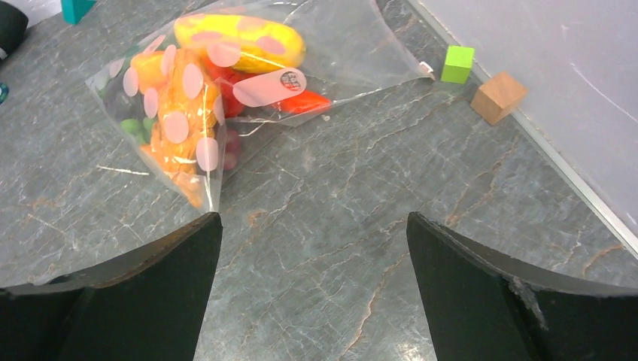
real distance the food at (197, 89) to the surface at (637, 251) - 364 millimetres.
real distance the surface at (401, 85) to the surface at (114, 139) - 328 millimetres.
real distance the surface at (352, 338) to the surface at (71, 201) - 328 millimetres.
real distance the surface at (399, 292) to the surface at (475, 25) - 283 millimetres.
